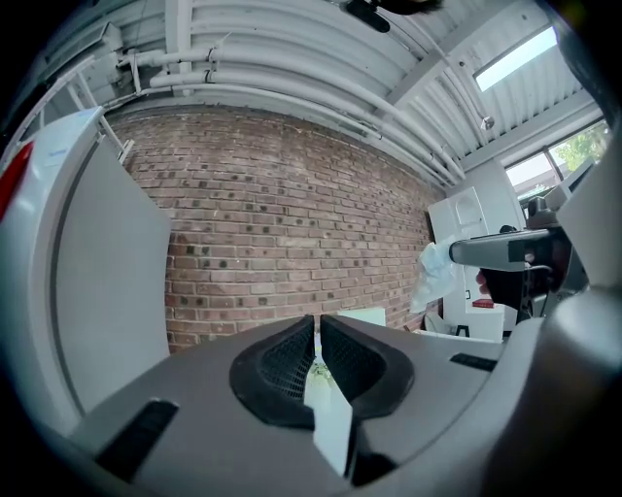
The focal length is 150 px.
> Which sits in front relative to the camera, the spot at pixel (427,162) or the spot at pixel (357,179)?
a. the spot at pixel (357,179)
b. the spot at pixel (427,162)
a
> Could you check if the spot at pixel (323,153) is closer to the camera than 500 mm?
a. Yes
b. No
b
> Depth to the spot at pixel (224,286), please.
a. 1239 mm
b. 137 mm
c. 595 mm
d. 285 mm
c
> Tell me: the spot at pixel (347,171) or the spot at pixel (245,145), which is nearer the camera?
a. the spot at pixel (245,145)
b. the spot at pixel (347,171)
a
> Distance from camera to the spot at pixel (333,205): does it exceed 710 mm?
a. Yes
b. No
a
